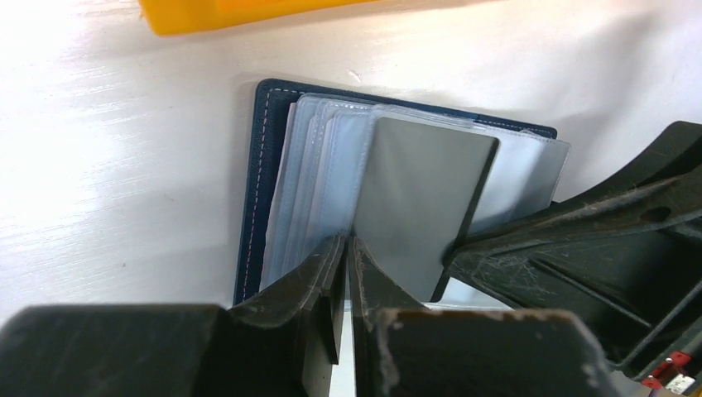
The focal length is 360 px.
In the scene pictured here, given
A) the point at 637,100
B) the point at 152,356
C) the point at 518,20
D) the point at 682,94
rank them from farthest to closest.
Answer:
the point at 682,94 > the point at 637,100 > the point at 518,20 > the point at 152,356

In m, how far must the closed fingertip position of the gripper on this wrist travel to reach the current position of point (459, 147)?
0.063

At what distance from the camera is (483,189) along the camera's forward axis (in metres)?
0.162

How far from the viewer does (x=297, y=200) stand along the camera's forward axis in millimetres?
135

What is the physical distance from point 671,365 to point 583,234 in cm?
6.0

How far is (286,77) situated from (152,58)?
0.136ft

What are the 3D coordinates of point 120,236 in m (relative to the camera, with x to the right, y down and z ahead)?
(-0.081, 0.012, 0.122)

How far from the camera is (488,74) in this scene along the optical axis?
6.52 inches

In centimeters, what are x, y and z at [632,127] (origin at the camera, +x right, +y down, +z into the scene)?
(18.3, -5.0, 23.5)

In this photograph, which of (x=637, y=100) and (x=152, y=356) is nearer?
(x=152, y=356)

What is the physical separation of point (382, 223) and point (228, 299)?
72 mm

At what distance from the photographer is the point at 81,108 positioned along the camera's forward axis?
0.341 feet

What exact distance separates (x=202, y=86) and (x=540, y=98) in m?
0.164

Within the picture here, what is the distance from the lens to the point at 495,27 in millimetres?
158

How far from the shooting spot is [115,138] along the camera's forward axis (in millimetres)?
111

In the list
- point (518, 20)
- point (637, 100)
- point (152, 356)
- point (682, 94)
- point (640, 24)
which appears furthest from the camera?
point (682, 94)

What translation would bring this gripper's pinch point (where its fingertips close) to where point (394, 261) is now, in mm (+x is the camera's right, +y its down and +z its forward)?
(22, 10, 11)

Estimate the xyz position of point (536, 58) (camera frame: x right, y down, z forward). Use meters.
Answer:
(0.088, -0.071, 0.175)

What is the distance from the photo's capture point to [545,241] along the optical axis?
0.147 m

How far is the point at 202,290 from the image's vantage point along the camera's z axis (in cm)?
14.4

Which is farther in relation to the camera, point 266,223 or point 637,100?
point 637,100

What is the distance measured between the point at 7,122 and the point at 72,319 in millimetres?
102

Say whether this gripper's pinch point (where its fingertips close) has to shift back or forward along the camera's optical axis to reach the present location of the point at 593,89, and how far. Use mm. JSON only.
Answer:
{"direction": "forward", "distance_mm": 54}

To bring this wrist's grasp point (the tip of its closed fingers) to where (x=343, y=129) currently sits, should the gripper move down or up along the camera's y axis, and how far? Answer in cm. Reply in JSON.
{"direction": "up", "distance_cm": 4.3}

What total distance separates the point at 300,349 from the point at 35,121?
0.332 feet

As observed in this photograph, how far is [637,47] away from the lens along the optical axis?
20.6 centimetres
